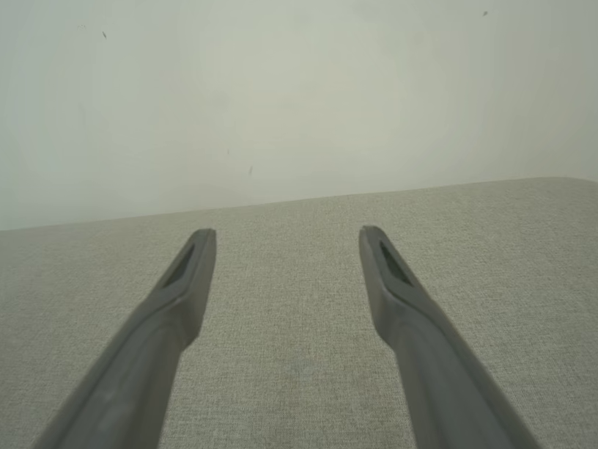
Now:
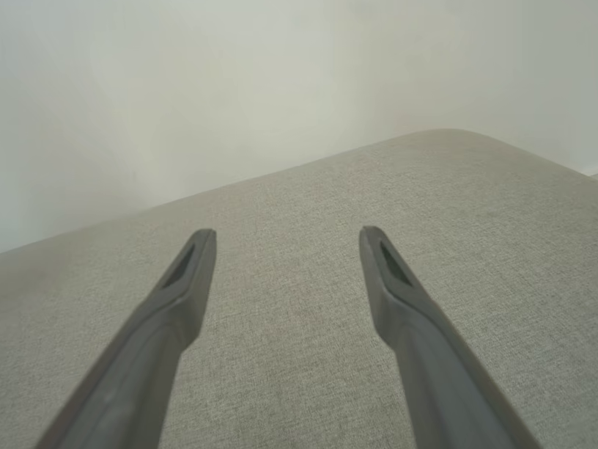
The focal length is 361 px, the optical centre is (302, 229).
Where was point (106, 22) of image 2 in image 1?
[264, 26]
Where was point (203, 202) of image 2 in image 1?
[327, 209]
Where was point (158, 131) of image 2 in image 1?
[286, 133]
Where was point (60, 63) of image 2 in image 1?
[215, 58]
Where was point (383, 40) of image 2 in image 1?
[528, 76]
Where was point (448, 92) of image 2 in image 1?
[587, 139]
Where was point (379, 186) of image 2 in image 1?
[518, 229]
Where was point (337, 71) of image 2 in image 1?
[472, 100]
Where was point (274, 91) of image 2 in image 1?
[404, 111]
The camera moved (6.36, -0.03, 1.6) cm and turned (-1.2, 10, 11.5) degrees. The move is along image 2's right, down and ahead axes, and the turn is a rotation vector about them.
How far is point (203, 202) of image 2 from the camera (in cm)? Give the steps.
Match in image 1: (327, 209)
Lens distortion: small
Without the rotation = (327, 209) rotated by (1.2, -10, -11.5) degrees = (259, 203)
Shift in x = 259 - 203 = 56 px
Pixels from centre = 259 - 302 = -43 px
Depth = (focal length × move right - pixels from centre × move ahead) / shift = (361 × 6.36 - (-43) × 1.6) / 56 = (2295.96 - (-68.8)) / 56 = 2364.76 / 56 = 42.2 cm
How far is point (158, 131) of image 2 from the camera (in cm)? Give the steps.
Match in image 1: (286, 133)
Lens distortion: small
Without the rotation = (286, 133) rotated by (1.2, -10, -11.5) degrees = (201, 134)
Shift in x = 201 - 158 = 43 px
Pixels from centre = 201 - 302 = -101 px
Depth = (focal length × move right - pixels from centre × move ahead) / shift = (361 × 6.36 - (-101) × 1.6) / 43 = (2295.96 - (-161.6)) / 43 = 2457.56 / 43 = 57.2 cm
